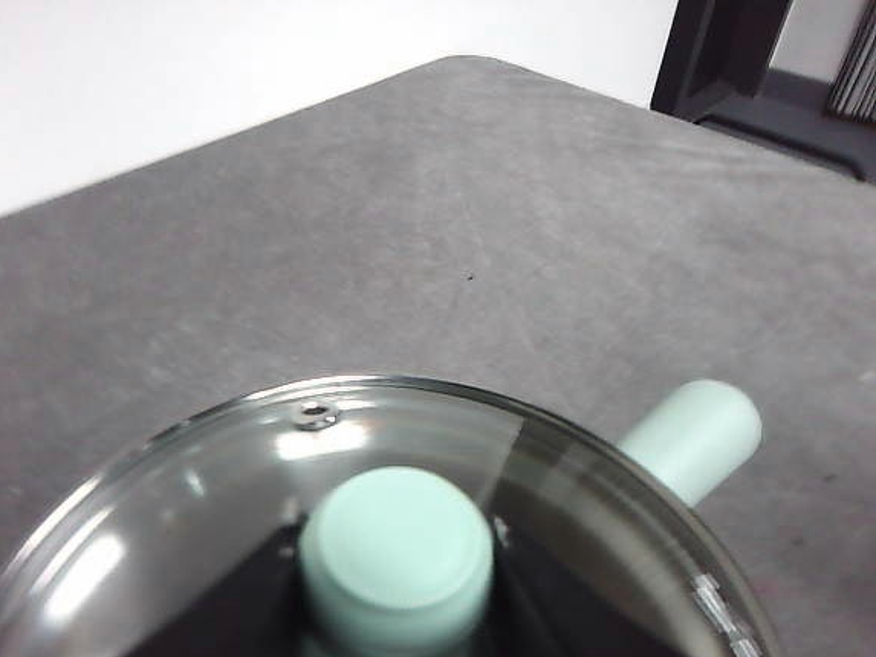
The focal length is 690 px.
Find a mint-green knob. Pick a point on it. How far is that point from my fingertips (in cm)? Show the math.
Where the fingertips would meet: at (403, 534), depth ≈ 12.3 cm
Mint-green knob: at (395, 543), depth ≈ 10.3 cm
Ahead = object depth − fingertip depth = 10.3 − 12.3 = -2.0 cm
Right of the fingertips ≈ -0.1 cm
Down from the fingertips ≈ -0.4 cm
Distance = √(ahead² + right² + down²) = √((-2.0)² + (-0.1)² + (-0.4)²) = 2.0 cm
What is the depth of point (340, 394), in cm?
17.6
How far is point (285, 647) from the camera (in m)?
0.107
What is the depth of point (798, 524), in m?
0.347
